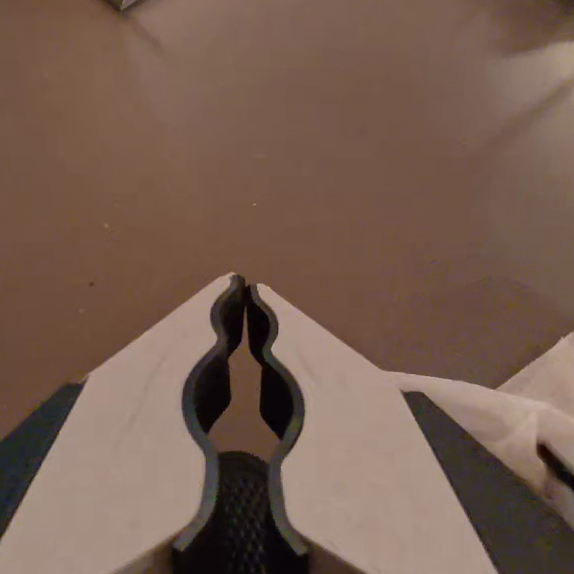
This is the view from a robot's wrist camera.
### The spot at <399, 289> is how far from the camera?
The depth is 26.6cm.

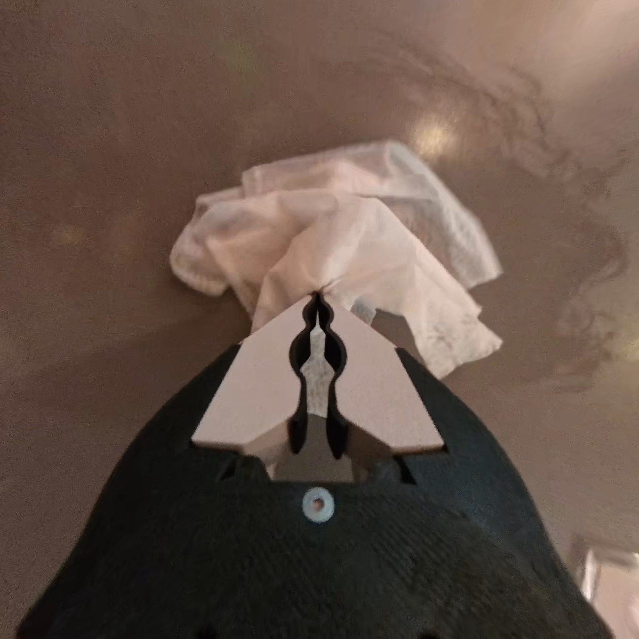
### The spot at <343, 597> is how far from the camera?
The depth is 4.0cm.

